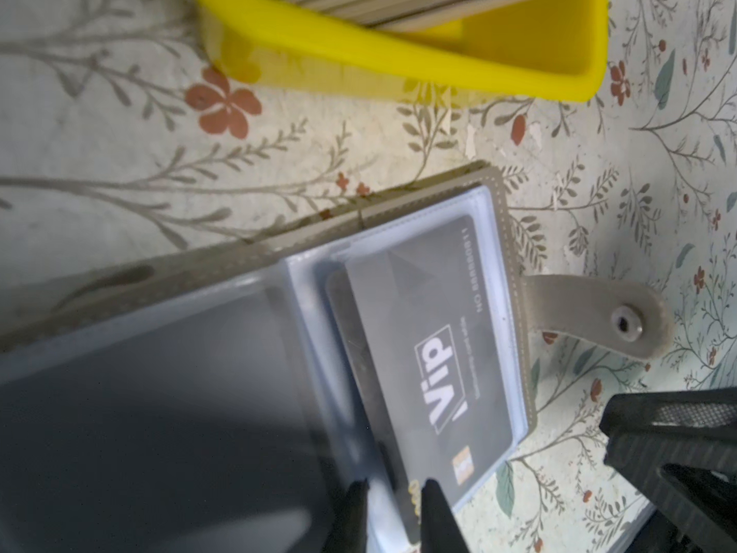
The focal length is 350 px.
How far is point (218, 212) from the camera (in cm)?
8.0
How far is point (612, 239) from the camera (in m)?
0.18
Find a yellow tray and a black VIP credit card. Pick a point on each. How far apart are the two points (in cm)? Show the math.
Yellow tray: at (525, 48), depth: about 9.4 cm
Black VIP credit card: at (417, 296), depth: about 10.1 cm
Offset across the image: about 6.9 cm
Depth offset = 10.1 - 9.4 = 0.7 cm
Total distance = sqrt(offset across the image^2 + depth offset^2) = sqrt(6.9^2 + 0.7^2) = 6.9 cm
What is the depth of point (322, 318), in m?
0.09
